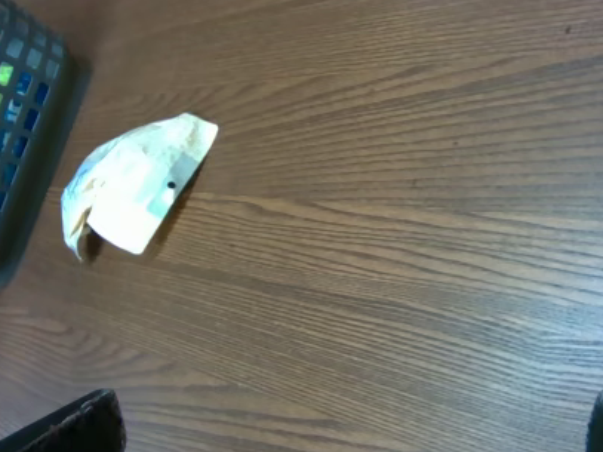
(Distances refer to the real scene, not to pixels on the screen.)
Question: Say how far the point at 191,236 is from the point at 71,60.
Answer: 37.0 centimeters

Question: Compute the norm of the vector from the point at 525,288 to the point at 188,160.
Answer: 35.1 centimeters

Question: Checking: how far is the point at 188,160 from my camera right now?
Answer: 50.8 centimeters

Question: Work out how far the point at 191,236 is from the camera's viewpoint.
Answer: 49.3 centimeters

